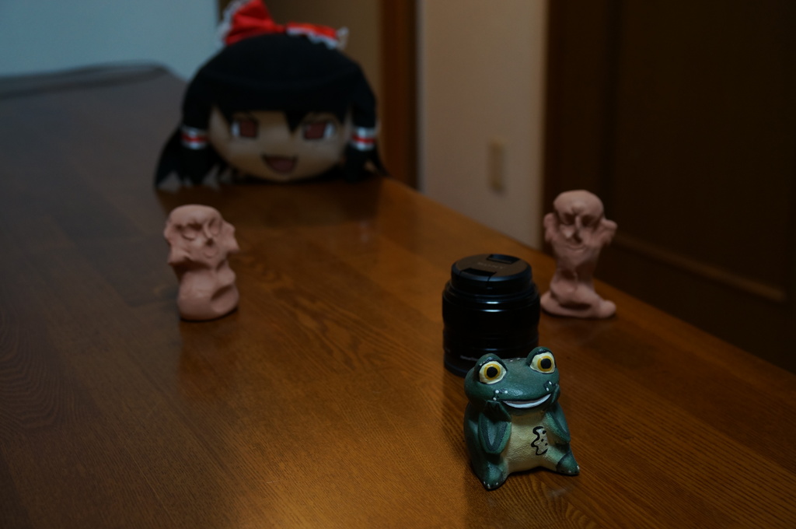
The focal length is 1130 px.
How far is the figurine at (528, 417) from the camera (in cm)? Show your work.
Edges: (491, 353), (515, 472)
Real size: about 6.5 cm
Apparent size = sqrt((515 - 491)^2 + (472 - 353)^2) = 121 px
Depth = focal length * real size / apparent size = 1130 * 6.5 / 121 = 60.7 cm
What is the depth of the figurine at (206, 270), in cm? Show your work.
Edges: (196, 204), (212, 319)
Real size: about 8.5 cm
Apparent size = sqrt((212 - 196)^2 + (319 - 204)^2) = 116 px
Depth = focal length * real size / apparent size = 1130 * 8.5 / 116 = 82.8 cm
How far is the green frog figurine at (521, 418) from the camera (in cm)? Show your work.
Edges: (482, 356), (503, 482)
Real size: about 6.9 cm
Apparent size = sqrt((503 - 482)^2 + (482 - 356)^2) = 128 px
Depth = focal length * real size / apparent size = 1130 * 6.9 / 128 = 60.9 cm
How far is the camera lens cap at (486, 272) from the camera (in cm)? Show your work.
Edges: (450, 276), (532, 275)
Real size: about 5.3 cm
Apparent size = sqrt((532 - 450)^2 + (276 - 275)^2) = 82 px
Depth = focal length * real size / apparent size = 1130 * 5.3 / 82 = 73.0 cm
